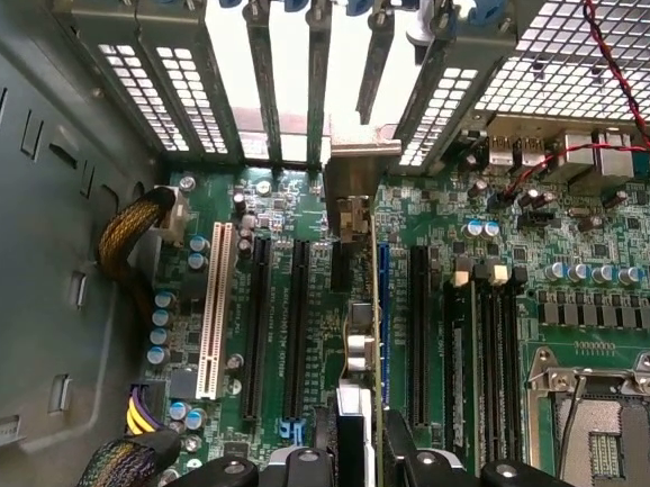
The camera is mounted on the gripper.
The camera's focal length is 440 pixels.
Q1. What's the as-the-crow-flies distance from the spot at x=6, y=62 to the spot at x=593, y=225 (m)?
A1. Close to 0.263 m.

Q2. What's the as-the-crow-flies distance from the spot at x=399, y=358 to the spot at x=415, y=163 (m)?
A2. Close to 0.101 m.

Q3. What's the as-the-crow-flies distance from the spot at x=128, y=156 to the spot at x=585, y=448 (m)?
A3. Close to 0.263 m.

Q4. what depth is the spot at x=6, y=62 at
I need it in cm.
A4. 12.3 cm, roughly.

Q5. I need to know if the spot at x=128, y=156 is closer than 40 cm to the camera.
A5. Yes

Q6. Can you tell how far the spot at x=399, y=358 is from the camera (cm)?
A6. It's 22.3 cm away.

